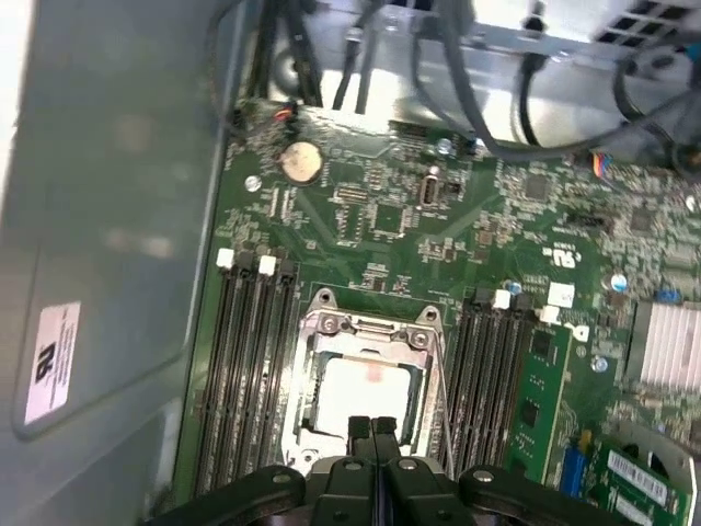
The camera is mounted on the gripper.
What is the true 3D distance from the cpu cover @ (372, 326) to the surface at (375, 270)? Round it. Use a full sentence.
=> The distance of the cpu cover @ (372, 326) from the surface at (375, 270) is about 3 cm.
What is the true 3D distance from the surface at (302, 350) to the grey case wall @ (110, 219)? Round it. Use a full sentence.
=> The distance of the surface at (302, 350) from the grey case wall @ (110, 219) is about 12 cm.
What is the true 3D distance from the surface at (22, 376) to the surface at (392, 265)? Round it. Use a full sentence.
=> The distance of the surface at (22, 376) from the surface at (392, 265) is about 16 cm.
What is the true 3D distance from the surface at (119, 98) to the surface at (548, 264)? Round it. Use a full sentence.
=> The distance of the surface at (119, 98) from the surface at (548, 264) is about 20 cm.
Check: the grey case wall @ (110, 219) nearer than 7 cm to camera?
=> No
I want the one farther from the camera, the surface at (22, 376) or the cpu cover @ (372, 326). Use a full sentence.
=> Comparing how far the surface at (22, 376) and the cpu cover @ (372, 326) are from the camera, the farther is the cpu cover @ (372, 326).
